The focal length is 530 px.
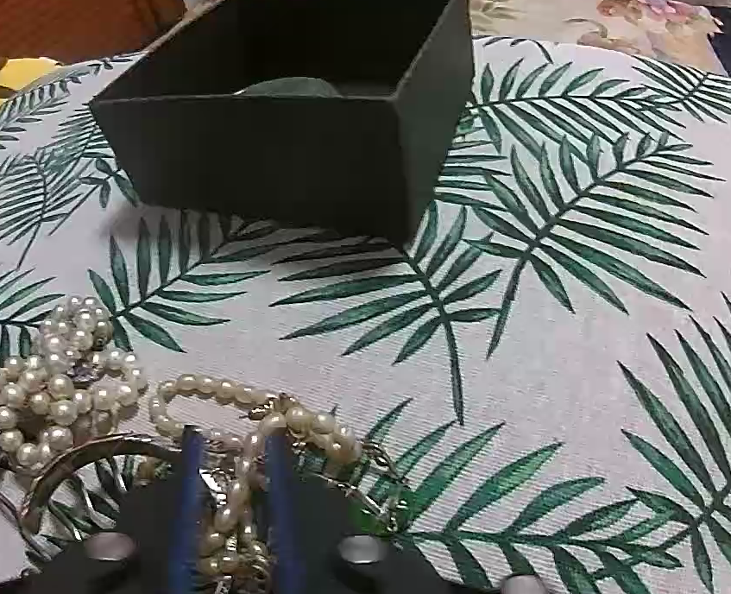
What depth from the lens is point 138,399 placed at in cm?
15.3

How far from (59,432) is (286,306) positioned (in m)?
0.08

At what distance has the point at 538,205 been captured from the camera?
192 mm

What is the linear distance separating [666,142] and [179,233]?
0.22m

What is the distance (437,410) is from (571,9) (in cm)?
120.8

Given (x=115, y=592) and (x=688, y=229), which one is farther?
(x=688, y=229)

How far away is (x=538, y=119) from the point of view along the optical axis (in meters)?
0.23

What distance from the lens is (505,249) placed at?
179mm

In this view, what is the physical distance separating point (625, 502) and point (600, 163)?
0.14m

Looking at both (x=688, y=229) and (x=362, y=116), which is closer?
(x=362, y=116)

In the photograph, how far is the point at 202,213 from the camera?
21.3 centimetres

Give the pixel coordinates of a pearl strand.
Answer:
(238, 508)

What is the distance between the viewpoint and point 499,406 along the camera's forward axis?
0.14m

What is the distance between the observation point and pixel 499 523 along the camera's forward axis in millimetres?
121

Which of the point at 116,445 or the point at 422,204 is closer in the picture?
the point at 116,445

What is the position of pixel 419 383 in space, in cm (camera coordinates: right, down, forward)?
(1.6, 2.4, 15.0)

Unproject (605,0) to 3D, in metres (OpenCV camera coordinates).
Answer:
(0.622, -0.692, 1.045)

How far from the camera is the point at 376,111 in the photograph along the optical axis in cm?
14.6
